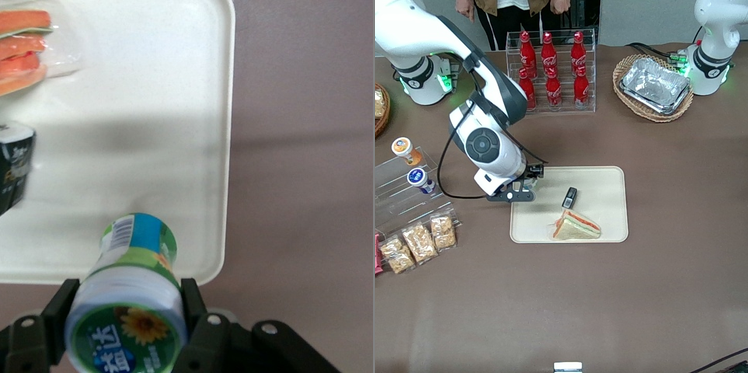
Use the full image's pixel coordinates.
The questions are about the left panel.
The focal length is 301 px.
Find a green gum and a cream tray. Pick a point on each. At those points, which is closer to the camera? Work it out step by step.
Green gum: at (129, 304), depth ≈ 12.1 cm
Cream tray: at (155, 139), depth ≈ 25.8 cm
Compare the depths: 12.1 < 25.8
Closer: green gum
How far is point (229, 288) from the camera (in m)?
0.309
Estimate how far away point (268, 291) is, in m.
0.306
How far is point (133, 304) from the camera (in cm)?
12.1
